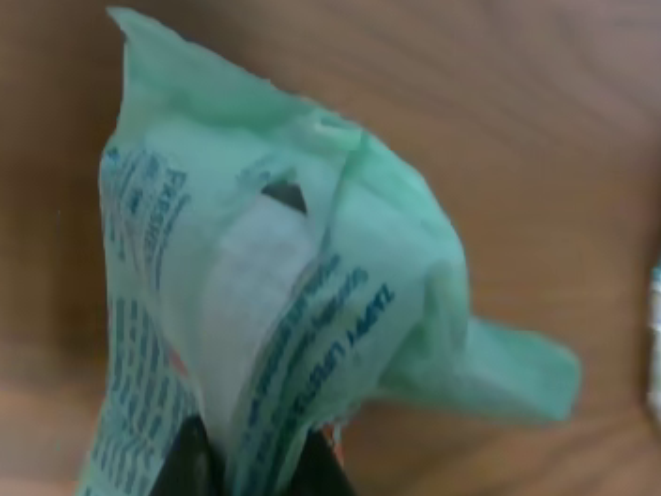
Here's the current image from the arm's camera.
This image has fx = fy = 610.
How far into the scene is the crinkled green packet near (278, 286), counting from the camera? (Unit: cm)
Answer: 7.7 cm
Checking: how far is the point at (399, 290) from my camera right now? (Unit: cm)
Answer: 8.0 cm
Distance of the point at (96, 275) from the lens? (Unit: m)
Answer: 0.195 m
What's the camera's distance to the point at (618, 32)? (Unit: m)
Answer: 0.414 m
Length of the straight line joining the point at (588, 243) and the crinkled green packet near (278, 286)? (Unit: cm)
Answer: 32.5 cm
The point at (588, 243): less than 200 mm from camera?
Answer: no
